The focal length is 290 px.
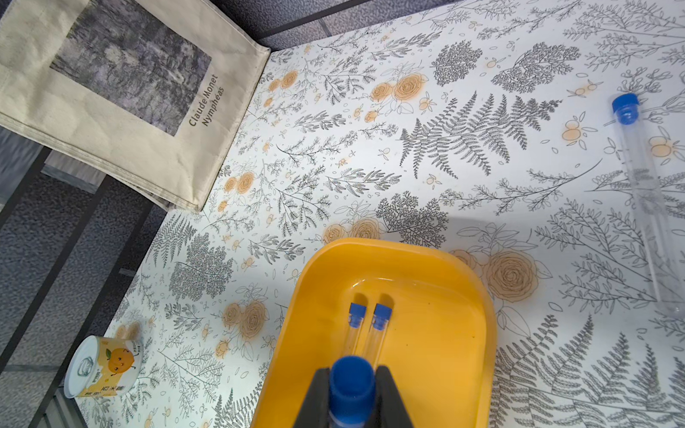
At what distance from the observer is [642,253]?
19.8cm

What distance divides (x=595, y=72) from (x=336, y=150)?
28.0 centimetres

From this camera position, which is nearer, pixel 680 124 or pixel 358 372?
pixel 358 372

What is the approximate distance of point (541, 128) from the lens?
0.27 meters

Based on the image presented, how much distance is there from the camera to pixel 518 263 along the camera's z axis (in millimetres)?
236

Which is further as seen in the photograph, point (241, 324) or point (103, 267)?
point (103, 267)

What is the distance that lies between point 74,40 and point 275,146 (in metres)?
0.30

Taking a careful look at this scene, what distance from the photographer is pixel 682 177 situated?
203 millimetres

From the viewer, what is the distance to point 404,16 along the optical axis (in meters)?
0.44

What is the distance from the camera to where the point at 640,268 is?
195 millimetres

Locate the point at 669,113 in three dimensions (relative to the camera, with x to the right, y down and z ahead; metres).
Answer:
(0.254, -0.073, 0.221)

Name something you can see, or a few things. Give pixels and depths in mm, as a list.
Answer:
- tray [436,352]: 237 mm

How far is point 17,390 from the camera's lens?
504mm

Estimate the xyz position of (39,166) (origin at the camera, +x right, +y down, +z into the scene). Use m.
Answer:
(-0.507, -0.075, 0.497)

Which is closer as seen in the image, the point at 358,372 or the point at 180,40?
the point at 358,372

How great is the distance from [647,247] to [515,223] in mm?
82

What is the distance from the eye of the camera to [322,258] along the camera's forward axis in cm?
26.1

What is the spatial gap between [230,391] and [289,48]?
56.5cm
